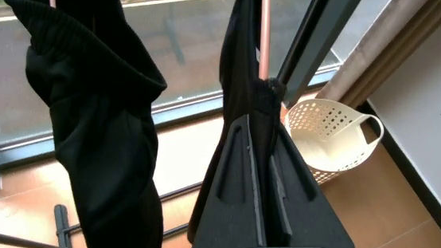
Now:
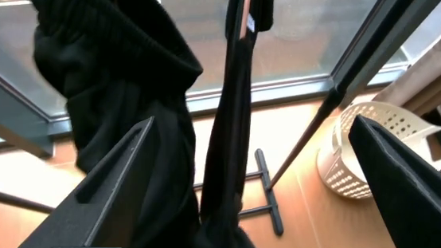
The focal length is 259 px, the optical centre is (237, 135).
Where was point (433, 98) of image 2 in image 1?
[362, 92]
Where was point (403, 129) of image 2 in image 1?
[341, 120]
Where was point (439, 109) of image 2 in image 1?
[368, 100]
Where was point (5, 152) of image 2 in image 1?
out of view
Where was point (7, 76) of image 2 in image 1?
out of view
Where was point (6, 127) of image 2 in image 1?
out of view
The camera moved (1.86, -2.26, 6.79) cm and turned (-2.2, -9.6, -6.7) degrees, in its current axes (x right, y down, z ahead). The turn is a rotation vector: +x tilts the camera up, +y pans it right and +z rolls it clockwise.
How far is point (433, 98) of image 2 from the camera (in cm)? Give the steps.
Match in image 1: (362, 92)
Lens distortion: small
Corrected for the turn = (362, 92) rotated by (2.2, 9.6, 6.7) degrees = (427, 96)
Parallax in x = 427 - 433 = -6 px, too small to triangulate
Estimated depth ~ 103.7 cm
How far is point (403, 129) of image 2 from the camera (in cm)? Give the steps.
Match in image 1: (341, 120)
Lens distortion: small
Corrected for the turn = (341, 120) rotated by (2.2, 9.6, 6.7) degrees = (398, 124)
Parallax in x = 398 - 403 = -5 px, too small to triangulate
Estimated depth ~ 104.2 cm
